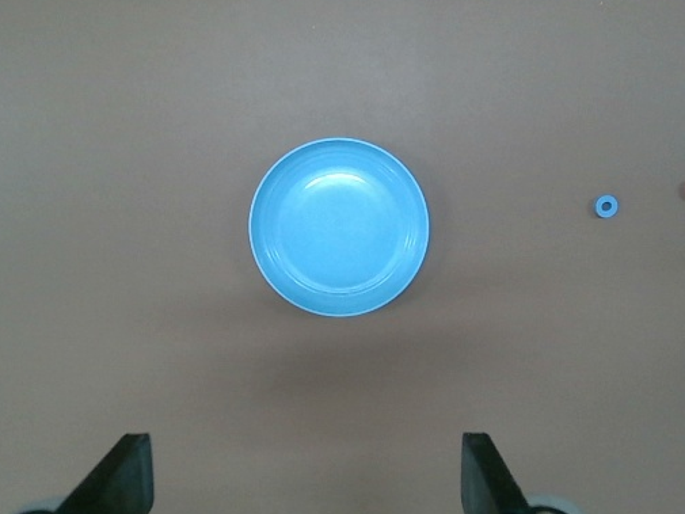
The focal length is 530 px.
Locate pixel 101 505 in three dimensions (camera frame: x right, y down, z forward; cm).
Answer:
(-5.4, 5.6, 11.8)

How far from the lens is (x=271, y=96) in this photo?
0.575 metres

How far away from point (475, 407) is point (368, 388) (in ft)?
0.426

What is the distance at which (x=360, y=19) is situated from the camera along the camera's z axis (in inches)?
22.08

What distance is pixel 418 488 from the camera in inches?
25.43

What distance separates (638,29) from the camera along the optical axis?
559mm

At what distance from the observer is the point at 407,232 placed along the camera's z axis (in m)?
0.585

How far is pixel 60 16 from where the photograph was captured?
564mm

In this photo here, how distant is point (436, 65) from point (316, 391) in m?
0.396

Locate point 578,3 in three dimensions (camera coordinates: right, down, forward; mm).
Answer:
(254, -273, 555)

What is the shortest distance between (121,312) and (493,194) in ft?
1.479

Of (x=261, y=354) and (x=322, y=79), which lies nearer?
(x=322, y=79)

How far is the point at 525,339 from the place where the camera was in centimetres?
61.5

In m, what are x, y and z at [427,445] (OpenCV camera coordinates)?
(0.103, 0.227, 0.637)

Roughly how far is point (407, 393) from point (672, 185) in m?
0.384

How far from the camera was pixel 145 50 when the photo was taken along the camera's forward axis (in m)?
0.569

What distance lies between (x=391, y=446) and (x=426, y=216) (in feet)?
0.928

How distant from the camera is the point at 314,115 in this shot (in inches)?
22.77

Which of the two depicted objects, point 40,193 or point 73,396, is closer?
point 40,193

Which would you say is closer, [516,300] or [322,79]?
[322,79]

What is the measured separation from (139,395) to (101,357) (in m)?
0.064
